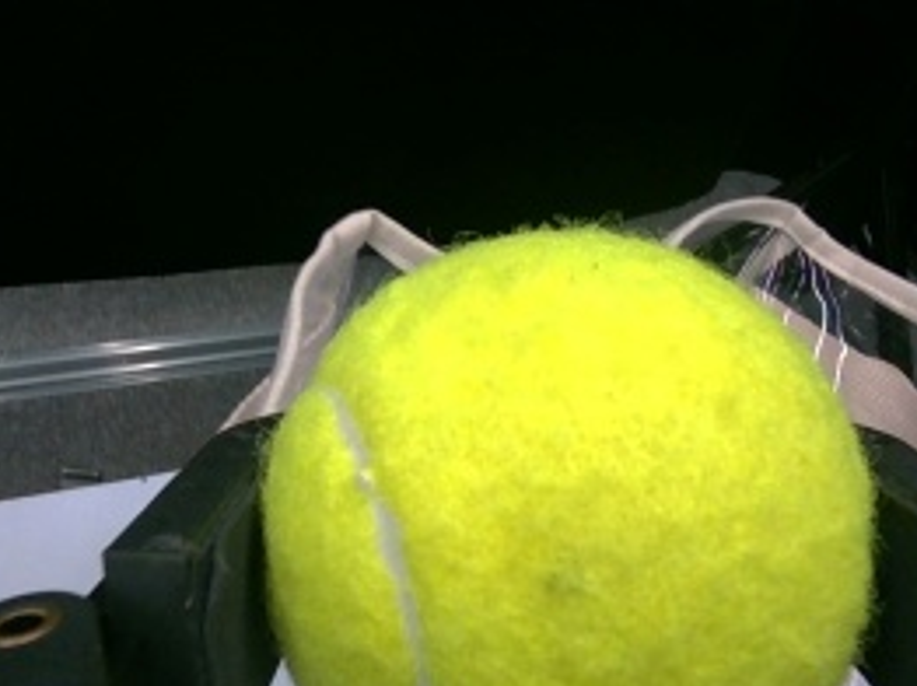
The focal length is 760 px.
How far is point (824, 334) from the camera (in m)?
0.318
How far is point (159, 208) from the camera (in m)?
1.266
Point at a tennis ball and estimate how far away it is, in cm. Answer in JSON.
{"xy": [565, 491], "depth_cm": 6.1}
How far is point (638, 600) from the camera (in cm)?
6.1
